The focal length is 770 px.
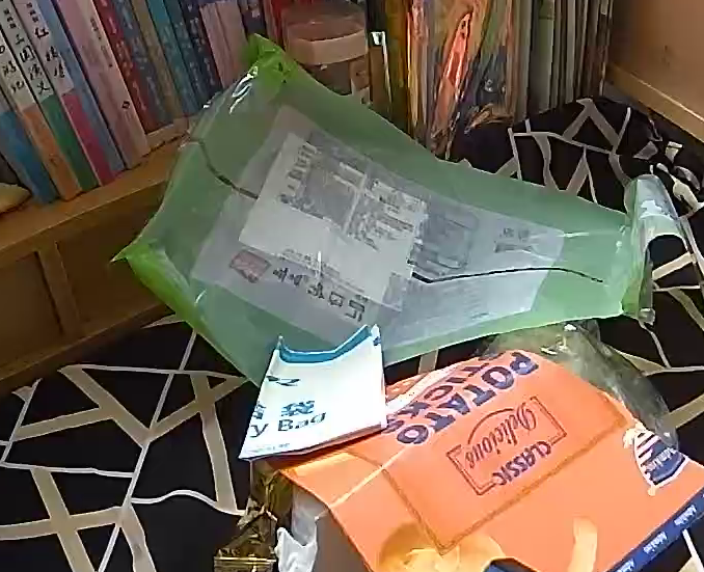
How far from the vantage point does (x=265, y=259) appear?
0.415m

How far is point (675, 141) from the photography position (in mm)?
543

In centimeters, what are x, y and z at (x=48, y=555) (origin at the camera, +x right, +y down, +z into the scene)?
(-14.0, 12.5, 32.6)

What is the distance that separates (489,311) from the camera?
383 millimetres

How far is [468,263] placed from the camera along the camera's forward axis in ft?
1.495

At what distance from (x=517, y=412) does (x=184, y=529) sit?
0.163m

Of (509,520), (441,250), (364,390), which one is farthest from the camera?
(441,250)

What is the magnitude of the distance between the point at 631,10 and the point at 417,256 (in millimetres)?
274

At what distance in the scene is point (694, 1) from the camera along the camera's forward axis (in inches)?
19.10

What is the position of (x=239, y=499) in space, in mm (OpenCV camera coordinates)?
(-52, 100, 352)

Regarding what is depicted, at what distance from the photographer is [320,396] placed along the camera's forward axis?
0.343 meters

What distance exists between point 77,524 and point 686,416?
0.317 m

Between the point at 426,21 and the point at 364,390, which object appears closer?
the point at 364,390

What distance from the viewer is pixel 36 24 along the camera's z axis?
36.6cm

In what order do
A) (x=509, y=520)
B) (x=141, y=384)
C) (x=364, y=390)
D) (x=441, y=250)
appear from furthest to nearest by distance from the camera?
(x=441, y=250)
(x=141, y=384)
(x=364, y=390)
(x=509, y=520)

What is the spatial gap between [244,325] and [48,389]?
122mm

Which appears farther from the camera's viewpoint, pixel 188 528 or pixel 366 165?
pixel 366 165

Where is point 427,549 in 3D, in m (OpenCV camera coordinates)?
(0.026, 0.086, 0.245)

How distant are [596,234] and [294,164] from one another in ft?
0.609

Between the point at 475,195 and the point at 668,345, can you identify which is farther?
the point at 475,195

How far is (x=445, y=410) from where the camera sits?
283 mm

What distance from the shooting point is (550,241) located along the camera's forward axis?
460mm

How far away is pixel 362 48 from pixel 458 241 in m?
0.132
